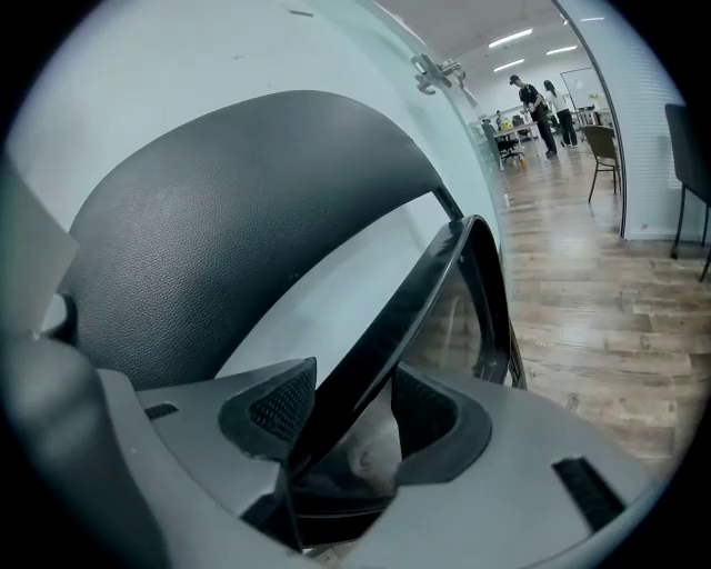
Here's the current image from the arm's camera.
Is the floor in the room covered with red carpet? No, the floor has a brownish wood-plank look.
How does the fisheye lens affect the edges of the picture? They curve and fade to black corners
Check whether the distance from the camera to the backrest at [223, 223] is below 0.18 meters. yes
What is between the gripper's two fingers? A glossy black frame-like part
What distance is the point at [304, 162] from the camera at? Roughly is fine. Estimated at 0.14 meters.
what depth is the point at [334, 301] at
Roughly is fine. 0.22 meters from the camera.
